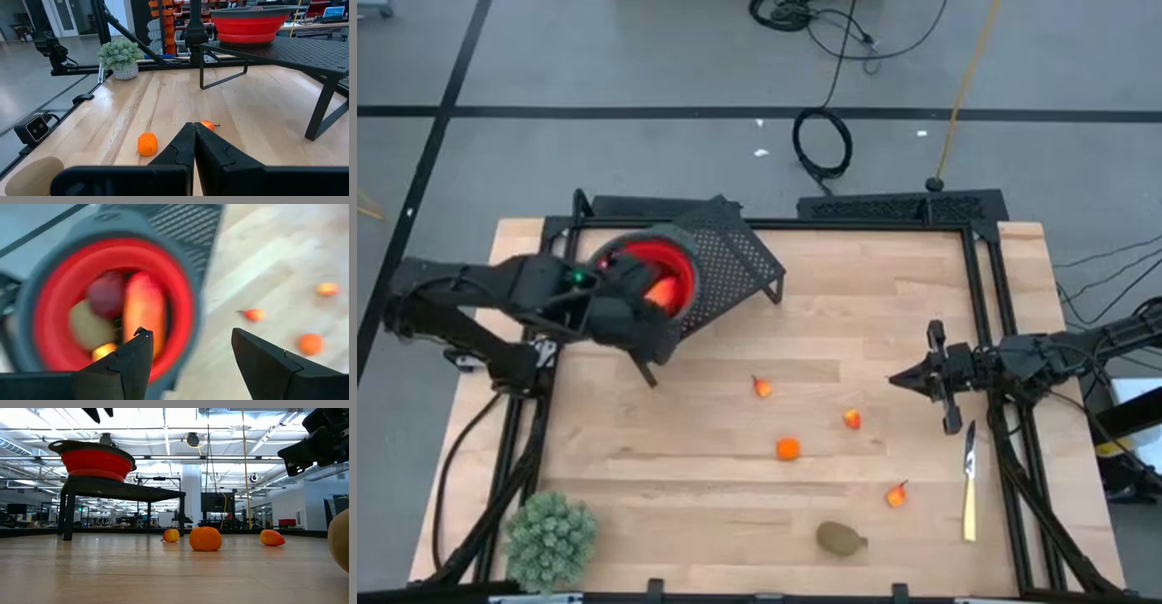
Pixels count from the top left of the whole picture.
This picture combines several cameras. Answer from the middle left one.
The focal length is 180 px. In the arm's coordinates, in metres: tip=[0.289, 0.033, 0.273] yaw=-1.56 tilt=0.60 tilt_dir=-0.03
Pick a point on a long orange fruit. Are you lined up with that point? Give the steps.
Long orange fruit: pixel (143, 310)
Spot straight below the gripper: (183, 341)
Error right in the image ~ -0.047 m
Error up in the image ~ 0.037 m
Image right, in the arm's axes = (cos(yaw), sin(yaw)) = (cos(-1.56), sin(-1.56)) = (0.011, -1.000)
Image up, in the arm's axes = (-sin(yaw), cos(yaw)) = (1.000, 0.011)
Move = error right * image right + error up * image up = -0.047 * (0.011, -1.000) + 0.037 * (1.000, 0.011) = (0.036, 0.047) m
Goal = tip + move = (0.289, 0.033) + (0.036, 0.047) = (0.325, 0.080) m
Length of the move = sqrt(0.036**2 + 0.047**2) = 0.059 m
Lined up (within 0.02 m)? 0.059 >= 0.02, so no
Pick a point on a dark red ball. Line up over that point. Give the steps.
Dark red ball: pixel (104, 293)
Spot straight below the gripper: (183, 341)
Error right in the image ~ -0.086 m
Error up in the image ~ 0.051 m
Image right, in the arm's axes = (cos(yaw), sin(yaw)) = (cos(-1.56), sin(-1.56)) = (0.011, -1.000)
Image up, in the arm's axes = (-sin(yaw), cos(yaw)) = (1.000, 0.011)
Move = error right * image right + error up * image up = -0.086 * (0.011, -1.000) + 0.051 * (1.000, 0.011) = (0.050, 0.087) m
Goal = tip + move = (0.289, 0.033) + (0.050, 0.087) = (0.339, 0.120) m
Length of the move = sqrt(0.050**2 + 0.087**2) = 0.100 m
Lined up before the move (within 0.02 m)? 0.100 >= 0.02, so no
